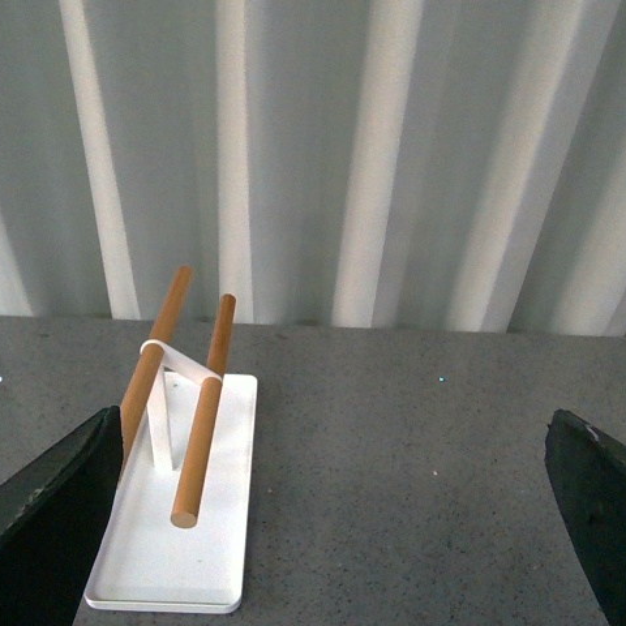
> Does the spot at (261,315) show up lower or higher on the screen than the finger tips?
higher
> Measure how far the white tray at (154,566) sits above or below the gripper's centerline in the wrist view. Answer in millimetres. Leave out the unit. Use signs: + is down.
+274
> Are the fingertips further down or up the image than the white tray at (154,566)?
up
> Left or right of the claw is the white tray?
left
